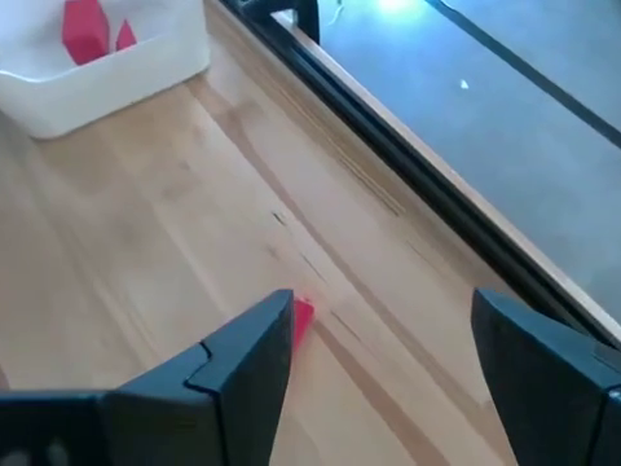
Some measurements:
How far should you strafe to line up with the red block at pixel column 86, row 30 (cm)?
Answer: Estimate: 25.9 cm left.
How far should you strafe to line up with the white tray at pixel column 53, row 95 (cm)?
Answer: Estimate: 25.1 cm left.
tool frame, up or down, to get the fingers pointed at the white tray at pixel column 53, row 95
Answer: You'd move up.
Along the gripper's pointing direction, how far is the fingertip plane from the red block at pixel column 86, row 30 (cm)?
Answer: Looks like 33.8 cm.
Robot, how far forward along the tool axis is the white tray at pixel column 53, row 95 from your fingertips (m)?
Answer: Close to 0.259 m.
